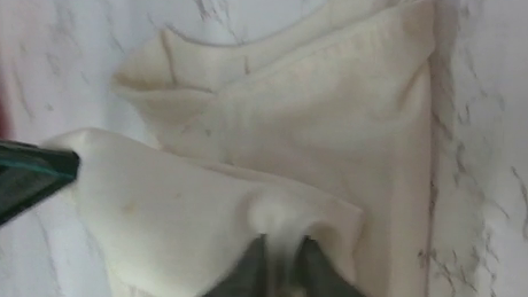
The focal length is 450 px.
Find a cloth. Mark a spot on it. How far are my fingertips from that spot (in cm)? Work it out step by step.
Where the fingertips would meet: at (284, 248), depth: about 14.9 cm
Cloth: at (294, 133), depth: about 22.7 cm
Ahead = object depth - fingertip depth = 22.7 - 14.9 = 7.8 cm
Right of the fingertips: about 0.4 cm
Down from the fingertips: about -4.7 cm
Straight-line distance = sqrt(ahead^2 + right^2 + down^2) = sqrt(7.8^2 + 0.4^2 + (-4.7)^2) = 9.1 cm
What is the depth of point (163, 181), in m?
0.197
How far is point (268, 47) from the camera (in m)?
0.242
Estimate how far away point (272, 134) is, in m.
0.234
